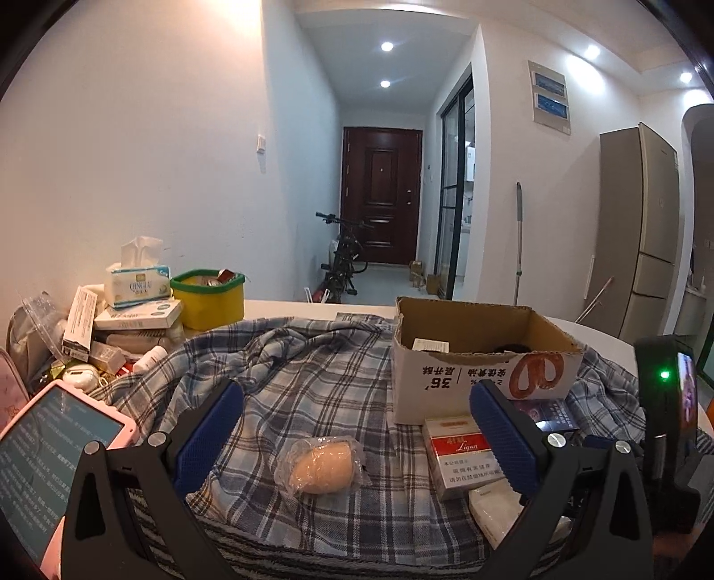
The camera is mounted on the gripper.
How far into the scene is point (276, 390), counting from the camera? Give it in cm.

Estimated at 31.0 centimeters.

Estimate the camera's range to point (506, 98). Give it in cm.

Maybe 114.5 centimeters.

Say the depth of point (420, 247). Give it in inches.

155.2 inches.

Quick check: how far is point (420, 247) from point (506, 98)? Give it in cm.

283.3 centimeters or so.

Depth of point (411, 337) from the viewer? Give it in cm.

Around 36.4 centimeters.

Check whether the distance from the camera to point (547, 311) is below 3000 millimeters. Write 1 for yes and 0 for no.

1

